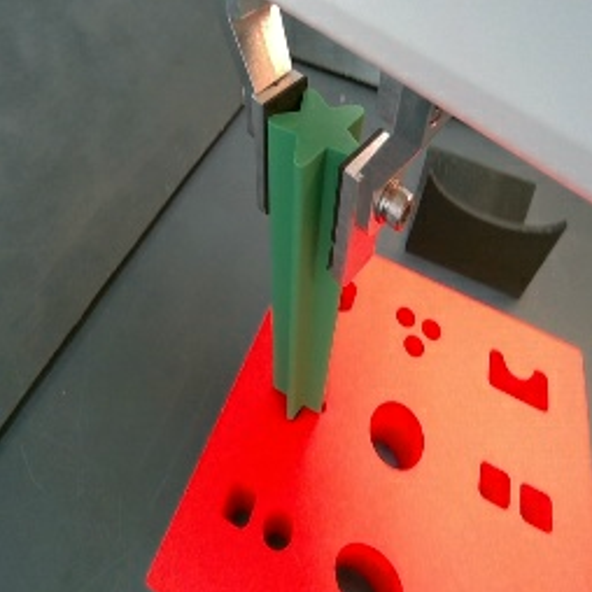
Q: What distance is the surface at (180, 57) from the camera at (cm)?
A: 42 cm
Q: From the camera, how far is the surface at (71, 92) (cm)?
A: 32 cm
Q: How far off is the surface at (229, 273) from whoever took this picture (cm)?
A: 35 cm
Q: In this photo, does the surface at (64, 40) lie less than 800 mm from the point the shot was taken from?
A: yes
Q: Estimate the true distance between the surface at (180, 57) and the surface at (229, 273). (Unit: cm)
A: 21 cm
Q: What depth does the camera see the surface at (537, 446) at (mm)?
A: 239 mm
